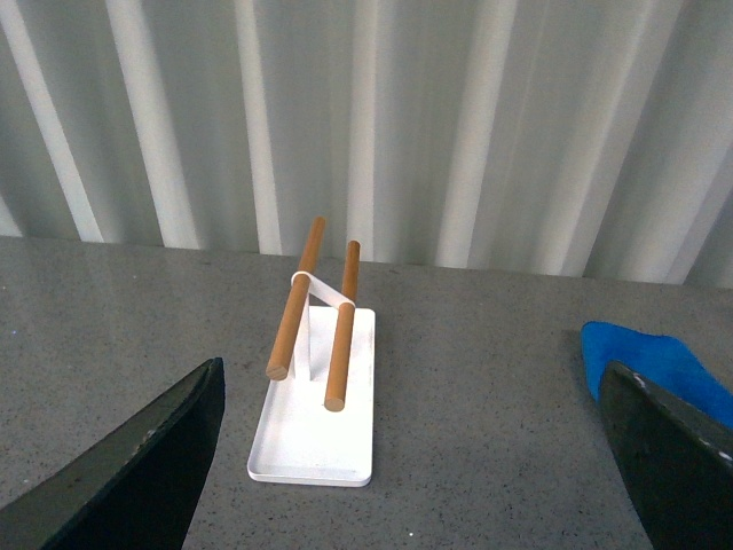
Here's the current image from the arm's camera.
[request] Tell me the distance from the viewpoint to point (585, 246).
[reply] approximately 69.3 cm
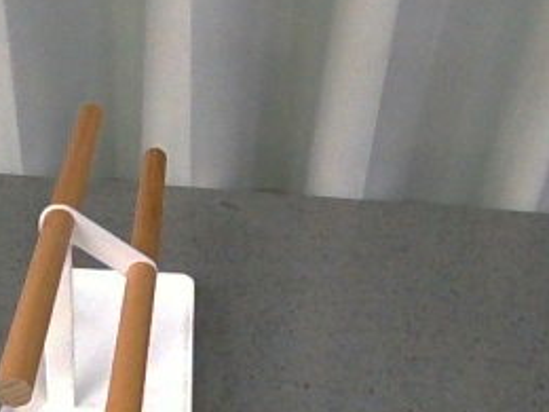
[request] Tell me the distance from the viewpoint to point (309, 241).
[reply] approximately 66.9 cm
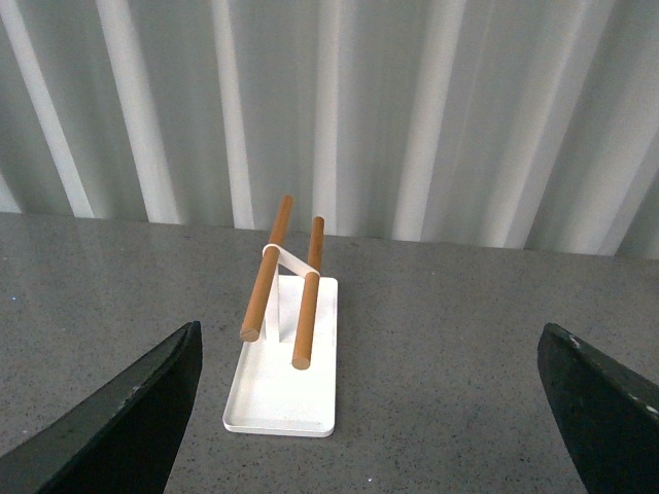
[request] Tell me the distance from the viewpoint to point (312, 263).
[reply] approximately 43.5 cm
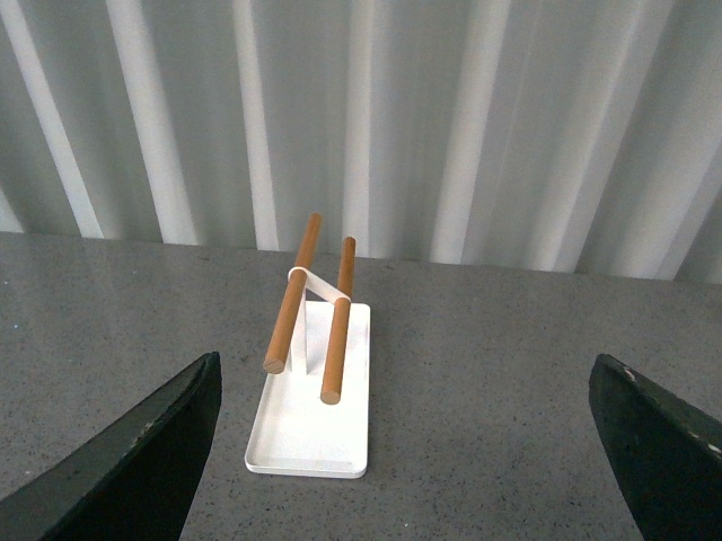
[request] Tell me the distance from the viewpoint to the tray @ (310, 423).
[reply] approximately 43.2 cm
